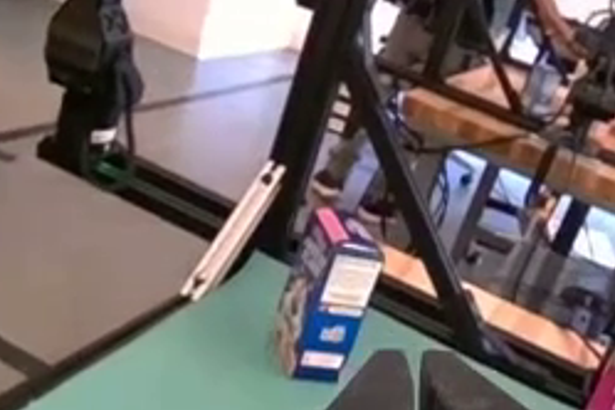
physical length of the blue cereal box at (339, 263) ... 13 centimeters
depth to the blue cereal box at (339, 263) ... 60 centimeters
